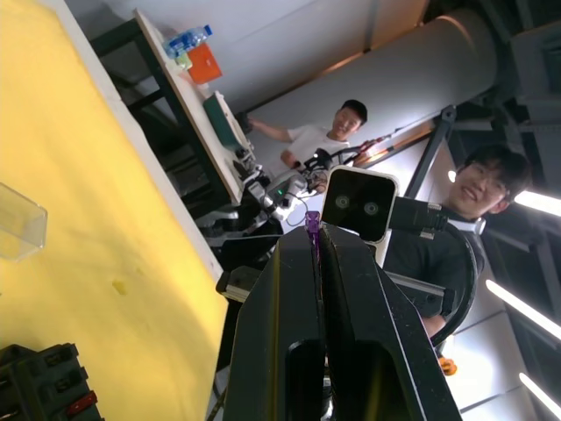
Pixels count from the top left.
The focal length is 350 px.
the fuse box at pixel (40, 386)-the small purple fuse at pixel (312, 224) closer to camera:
the small purple fuse
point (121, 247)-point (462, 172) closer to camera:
point (121, 247)
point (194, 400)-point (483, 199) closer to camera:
point (194, 400)
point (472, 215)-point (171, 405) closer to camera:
point (171, 405)
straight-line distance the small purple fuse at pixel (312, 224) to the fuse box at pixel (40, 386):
18.2 cm
